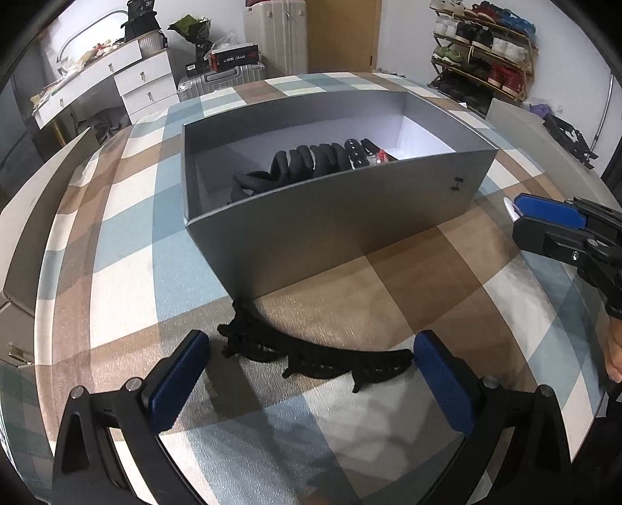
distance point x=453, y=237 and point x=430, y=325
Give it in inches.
2.8 inches
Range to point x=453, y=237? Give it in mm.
148 millimeters
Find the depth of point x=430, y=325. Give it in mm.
115 millimeters
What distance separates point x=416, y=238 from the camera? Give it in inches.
5.8 inches
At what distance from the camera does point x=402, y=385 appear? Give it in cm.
9.9 centimeters
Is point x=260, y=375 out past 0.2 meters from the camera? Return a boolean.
false
